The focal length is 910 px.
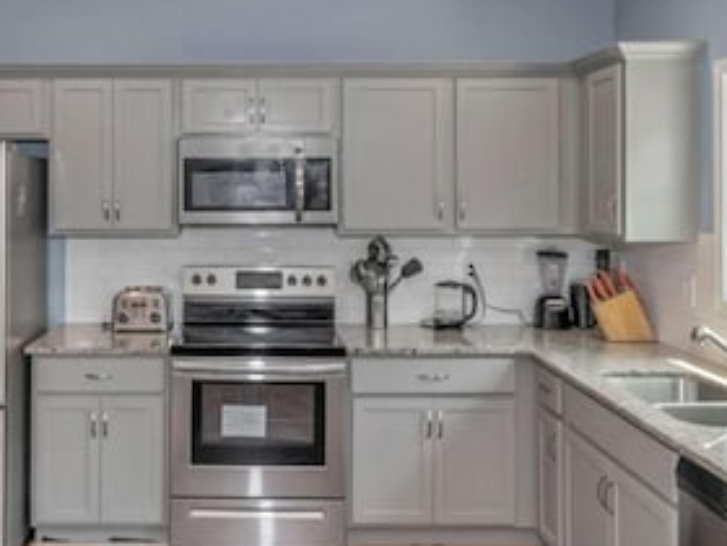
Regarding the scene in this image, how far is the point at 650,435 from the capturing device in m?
2.92

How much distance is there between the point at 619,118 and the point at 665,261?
2.33 ft

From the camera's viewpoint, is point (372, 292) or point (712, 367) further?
point (372, 292)

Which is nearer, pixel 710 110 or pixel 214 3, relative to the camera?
pixel 710 110

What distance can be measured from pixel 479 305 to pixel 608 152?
1089 millimetres

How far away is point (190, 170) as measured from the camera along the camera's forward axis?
4.21 metres

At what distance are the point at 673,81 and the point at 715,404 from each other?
4.45 feet

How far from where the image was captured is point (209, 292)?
443cm

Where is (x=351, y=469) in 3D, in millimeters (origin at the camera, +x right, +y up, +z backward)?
(-66, -848, -4144)

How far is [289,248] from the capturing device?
461 cm

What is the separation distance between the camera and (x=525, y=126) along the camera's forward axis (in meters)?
4.43

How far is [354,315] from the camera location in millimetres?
4688

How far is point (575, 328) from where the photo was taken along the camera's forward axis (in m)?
4.64

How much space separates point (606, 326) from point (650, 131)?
940 mm

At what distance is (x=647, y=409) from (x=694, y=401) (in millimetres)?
588

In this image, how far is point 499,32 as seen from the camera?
182 inches

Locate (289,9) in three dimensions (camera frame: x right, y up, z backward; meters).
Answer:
(-0.37, 1.33, -4.47)

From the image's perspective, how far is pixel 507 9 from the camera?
4607mm

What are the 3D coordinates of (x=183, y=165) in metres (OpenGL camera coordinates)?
(-0.85, 0.51, -4.21)

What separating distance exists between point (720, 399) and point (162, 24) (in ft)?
9.72
